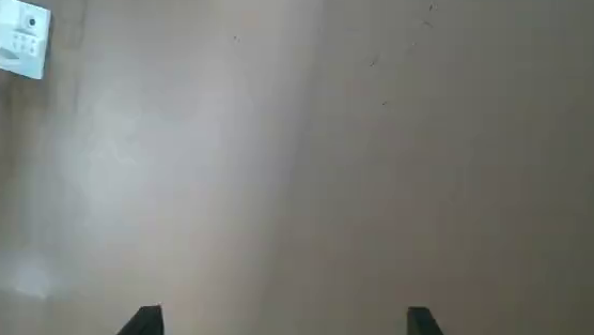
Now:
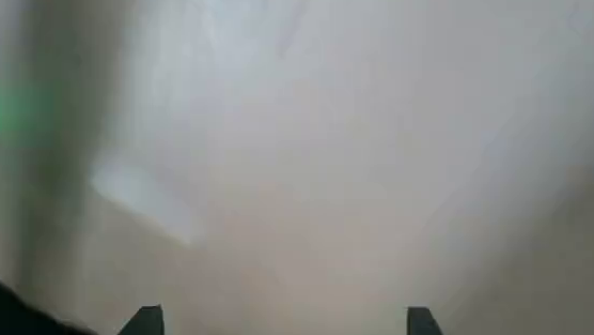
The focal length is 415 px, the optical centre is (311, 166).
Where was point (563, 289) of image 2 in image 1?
[318, 225]
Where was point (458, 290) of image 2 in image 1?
[254, 254]
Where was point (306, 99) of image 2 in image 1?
[98, 148]
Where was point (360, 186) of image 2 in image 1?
[157, 199]
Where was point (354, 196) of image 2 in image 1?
[156, 208]
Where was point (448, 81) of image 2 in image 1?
[184, 106]
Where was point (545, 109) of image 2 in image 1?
[247, 105]
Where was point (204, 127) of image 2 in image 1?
[33, 194]
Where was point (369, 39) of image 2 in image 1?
[125, 94]
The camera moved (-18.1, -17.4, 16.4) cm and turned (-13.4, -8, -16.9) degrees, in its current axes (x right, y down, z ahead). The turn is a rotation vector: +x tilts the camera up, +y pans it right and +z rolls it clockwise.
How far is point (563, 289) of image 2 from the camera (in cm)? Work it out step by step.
In image 1: (318, 225)
Lens distortion: small
With the camera's turn undone = (318, 225) rotated by (13.4, 8, 16.9) degrees = (372, 137)
Disparity in x = 372 − 563 = -191 px
Pixels from centre = 372 − 311 = 61 px
Depth = (focal length × move right − pixels from centre × move ahead) ÷ disparity = (415 × (-18.1) − 61 × 16.4) ÷ (-191) = (-7511.5 − 1000.4) ÷ (-191) = -8511.9 ÷ (-191) = 44.6 cm
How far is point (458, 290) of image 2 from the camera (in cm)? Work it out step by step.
In image 1: (254, 254)
Lens distortion: small
With the camera's turn undone = (254, 254) rotated by (13.4, 8, 16.9) degrees = (304, 145)
Disparity in x = 304 − 458 = -154 px
Pixels from centre = 304 − 311 = -7 px
Depth = (focal length × move right − pixels from centre × move ahead) ÷ disparity = (415 × (-18.1) − (-7) × 16.4) ÷ (-154) = (-7511.5 − (-114.8)) ÷ (-154) = -7396.7 ÷ (-154) = 48.0 cm
